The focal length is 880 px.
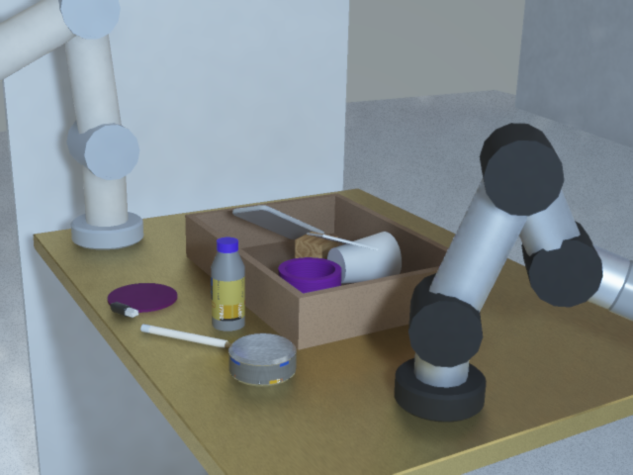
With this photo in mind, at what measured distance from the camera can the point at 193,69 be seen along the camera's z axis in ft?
5.721

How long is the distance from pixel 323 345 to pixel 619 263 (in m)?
0.403

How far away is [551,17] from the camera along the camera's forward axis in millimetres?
6114

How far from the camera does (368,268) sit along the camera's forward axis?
1.349m

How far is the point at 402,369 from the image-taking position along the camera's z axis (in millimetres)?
1057

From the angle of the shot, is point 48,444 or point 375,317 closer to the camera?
point 375,317

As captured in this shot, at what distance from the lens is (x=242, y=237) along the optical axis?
1.535 m

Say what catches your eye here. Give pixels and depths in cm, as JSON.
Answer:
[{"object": "plug", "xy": [123, 310], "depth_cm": 126.0}, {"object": "cup", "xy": [368, 258], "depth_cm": 134.8}]

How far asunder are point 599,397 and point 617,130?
15.850 feet

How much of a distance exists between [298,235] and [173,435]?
2.339 ft

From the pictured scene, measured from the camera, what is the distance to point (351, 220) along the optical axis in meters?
1.568

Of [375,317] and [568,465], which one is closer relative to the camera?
[375,317]

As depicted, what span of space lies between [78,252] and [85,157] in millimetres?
167

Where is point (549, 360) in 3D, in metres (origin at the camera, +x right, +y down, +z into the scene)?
(0.309, 0.163, 1.165)

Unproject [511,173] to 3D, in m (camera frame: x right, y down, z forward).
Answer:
(0.203, -0.066, 0.914)

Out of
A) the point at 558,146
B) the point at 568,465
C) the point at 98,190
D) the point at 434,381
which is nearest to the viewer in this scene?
the point at 434,381

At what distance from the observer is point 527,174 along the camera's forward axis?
0.912 m

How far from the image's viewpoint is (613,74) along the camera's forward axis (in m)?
5.551
